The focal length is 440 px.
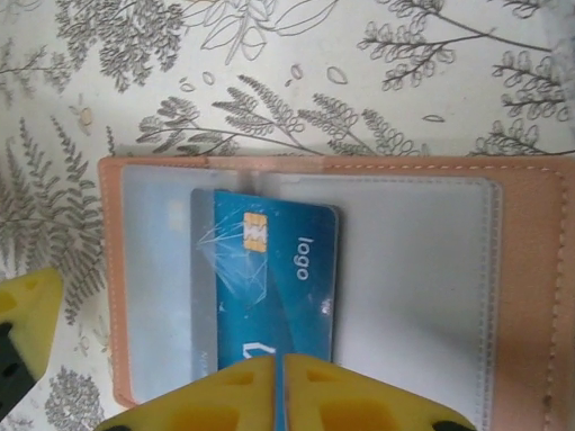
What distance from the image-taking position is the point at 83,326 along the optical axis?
204 millimetres

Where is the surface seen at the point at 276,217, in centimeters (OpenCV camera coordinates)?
(-0.3, 0.1, 12.8)

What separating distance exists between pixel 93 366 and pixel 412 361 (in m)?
0.153

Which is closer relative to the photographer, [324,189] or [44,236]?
[324,189]

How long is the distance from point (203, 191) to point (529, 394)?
0.107 m

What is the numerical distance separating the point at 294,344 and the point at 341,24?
0.092 meters

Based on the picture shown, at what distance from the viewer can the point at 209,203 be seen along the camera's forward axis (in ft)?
0.475

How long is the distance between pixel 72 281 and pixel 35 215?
43mm

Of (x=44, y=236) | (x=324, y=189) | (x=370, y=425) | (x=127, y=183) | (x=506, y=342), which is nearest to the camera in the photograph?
(x=370, y=425)

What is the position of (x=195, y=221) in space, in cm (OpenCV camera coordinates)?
(-3.2, 0.2, 15.0)

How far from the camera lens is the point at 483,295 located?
10.6 centimetres

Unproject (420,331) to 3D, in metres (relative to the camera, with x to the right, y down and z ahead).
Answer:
(0.034, 0.030, 0.115)

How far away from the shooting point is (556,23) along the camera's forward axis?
9.2 centimetres

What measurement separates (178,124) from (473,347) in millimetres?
116

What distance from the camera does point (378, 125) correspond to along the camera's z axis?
116mm

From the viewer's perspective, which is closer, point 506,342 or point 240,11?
point 506,342

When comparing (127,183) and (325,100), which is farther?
(127,183)

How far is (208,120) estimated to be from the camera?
0.148 meters

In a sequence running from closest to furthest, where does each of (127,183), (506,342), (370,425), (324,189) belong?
(370,425) → (506,342) → (324,189) → (127,183)

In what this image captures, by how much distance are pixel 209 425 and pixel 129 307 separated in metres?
0.118

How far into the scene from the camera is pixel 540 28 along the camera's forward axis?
9.4 centimetres

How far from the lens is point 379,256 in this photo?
0.390 feet

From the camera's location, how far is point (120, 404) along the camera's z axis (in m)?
0.191
